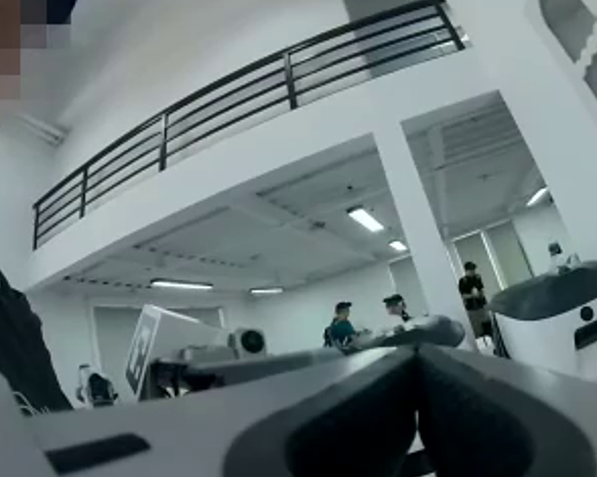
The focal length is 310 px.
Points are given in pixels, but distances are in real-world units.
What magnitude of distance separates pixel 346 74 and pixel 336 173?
1.054 metres

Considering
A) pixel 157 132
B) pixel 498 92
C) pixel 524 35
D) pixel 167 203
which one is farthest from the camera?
pixel 157 132

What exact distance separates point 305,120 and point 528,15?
1.887 meters

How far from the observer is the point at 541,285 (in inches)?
34.66

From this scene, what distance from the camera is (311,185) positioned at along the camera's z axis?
3.387 m

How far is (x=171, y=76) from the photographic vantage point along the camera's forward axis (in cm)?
380.0

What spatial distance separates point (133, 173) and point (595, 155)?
4170 mm

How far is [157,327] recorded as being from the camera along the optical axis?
21.7 cm

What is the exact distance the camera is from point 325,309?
21.467ft

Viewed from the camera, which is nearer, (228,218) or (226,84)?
(226,84)

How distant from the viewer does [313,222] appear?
13.644 feet

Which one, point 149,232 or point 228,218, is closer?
point 149,232

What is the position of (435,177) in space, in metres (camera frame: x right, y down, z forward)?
(1.579, -0.710, 3.296)

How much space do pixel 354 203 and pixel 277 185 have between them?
1111 millimetres

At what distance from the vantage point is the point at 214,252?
4931 mm

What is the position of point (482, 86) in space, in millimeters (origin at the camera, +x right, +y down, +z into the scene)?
(1238, -1088, 1714)

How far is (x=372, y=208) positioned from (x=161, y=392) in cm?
405.5

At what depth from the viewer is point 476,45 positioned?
1.756 m

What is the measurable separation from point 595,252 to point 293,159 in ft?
6.974

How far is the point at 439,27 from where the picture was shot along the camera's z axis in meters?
2.130

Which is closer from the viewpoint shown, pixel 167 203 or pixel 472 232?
pixel 167 203

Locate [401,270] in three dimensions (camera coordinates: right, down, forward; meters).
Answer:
(1.995, 0.690, 5.924)

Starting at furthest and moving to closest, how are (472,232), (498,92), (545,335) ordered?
(472,232) > (498,92) > (545,335)
